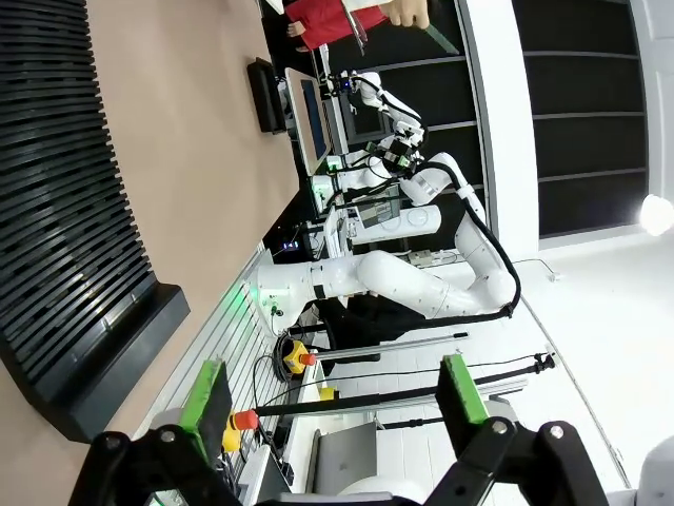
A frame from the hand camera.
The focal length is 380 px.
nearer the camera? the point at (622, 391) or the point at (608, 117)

It looks like the point at (622, 391) is nearer.

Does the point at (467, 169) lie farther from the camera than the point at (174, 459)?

yes

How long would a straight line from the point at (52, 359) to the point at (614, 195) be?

Somewhere around 6.25 meters.

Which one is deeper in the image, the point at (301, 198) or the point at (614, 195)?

The point at (614, 195) sits farther back.

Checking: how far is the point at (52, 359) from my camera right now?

Roughly 0.20 meters.

